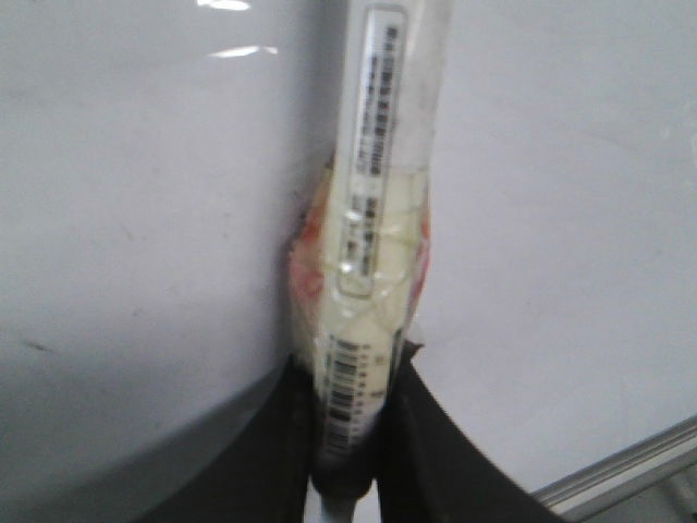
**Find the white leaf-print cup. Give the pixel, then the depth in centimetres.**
I'd need a view that shows the white leaf-print cup, and this one doesn't.

